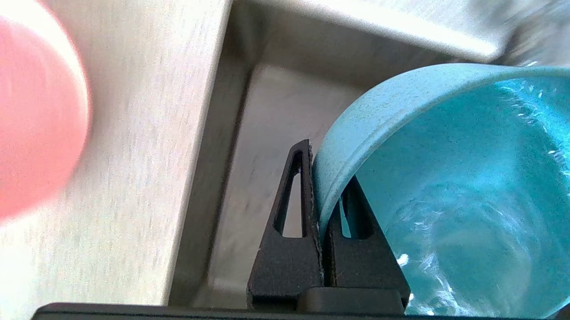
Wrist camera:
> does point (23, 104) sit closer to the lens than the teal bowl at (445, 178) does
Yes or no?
No.
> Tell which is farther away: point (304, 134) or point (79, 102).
Point (304, 134).
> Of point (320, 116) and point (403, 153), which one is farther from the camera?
Point (320, 116).
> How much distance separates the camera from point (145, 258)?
Roughly 10.7 inches.
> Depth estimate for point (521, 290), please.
Roughly 4.9 inches.
